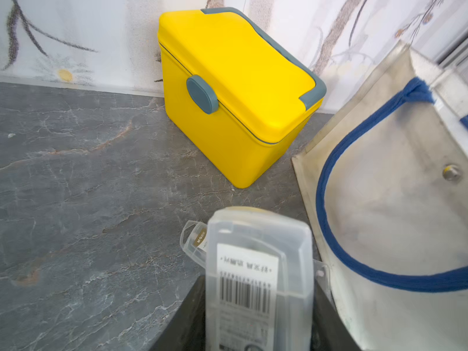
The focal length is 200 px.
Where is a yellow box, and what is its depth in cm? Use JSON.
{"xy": [244, 96], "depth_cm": 21.4}
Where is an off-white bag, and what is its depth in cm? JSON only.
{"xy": [423, 201], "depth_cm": 17.0}
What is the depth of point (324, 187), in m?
0.27
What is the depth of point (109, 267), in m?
0.22
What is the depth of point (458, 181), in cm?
14.7
